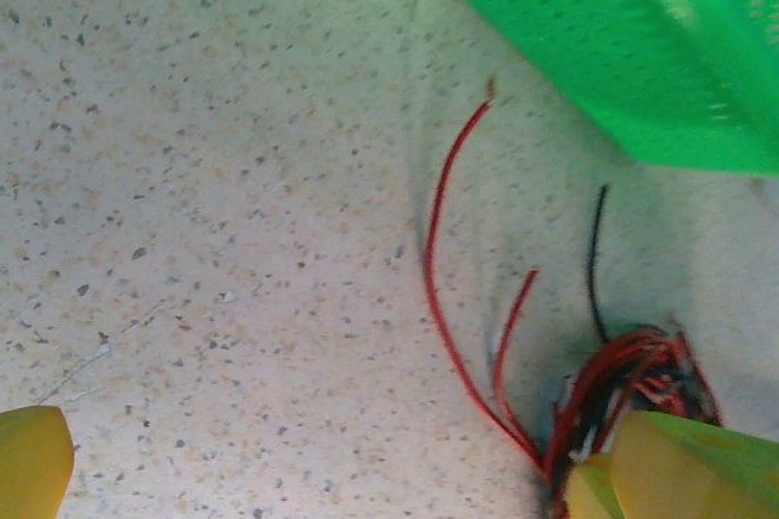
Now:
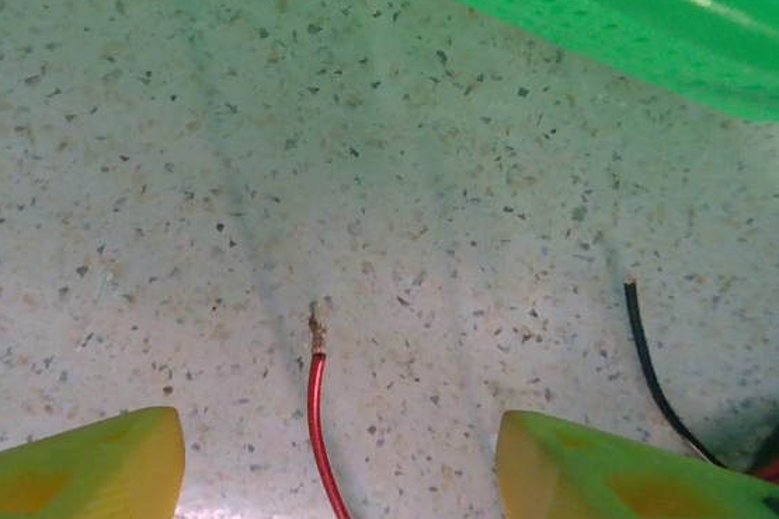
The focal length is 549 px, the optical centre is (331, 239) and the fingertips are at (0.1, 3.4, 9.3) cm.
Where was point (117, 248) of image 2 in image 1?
[289, 151]
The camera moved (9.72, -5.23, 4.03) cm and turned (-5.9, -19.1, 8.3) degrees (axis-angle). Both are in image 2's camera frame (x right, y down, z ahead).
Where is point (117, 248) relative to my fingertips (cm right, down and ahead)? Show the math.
Same point in image 1: (289, 151)
Lens distortion: small
Corrected for the turn = (289, 151) rotated by (5.9, 19.1, -8.3) degrees = (458, 82)
Parallax in x = 458 - 117 = 341 px
Pixels from centre = 458 - 331 = 127 px
Depth = (focal length * move right - pixels from centre * move ahead) / parallax = (549 * 9.72 - 127 * 4.03) / 341 = (5336.28 - 511.81) / 341 = 4824.47 / 341 = 14.1 cm
Right of the camera = (x - centre x) * depth / focal length = (117 - 331) * 14.1 / 549 = -5.5 cm
Down from the camera = (y - centre y) * depth / focal length = (248 - 239) * 14.1 / 549 = 0.2 cm
From the fingertips = (right, down, depth) - fingertips = (-5.5, 0.2, 14.1) - (0.1, 3.4, 9.3) = (-5.6, -3.2, 4.8) cm
Is that point where the fingertips would close? no
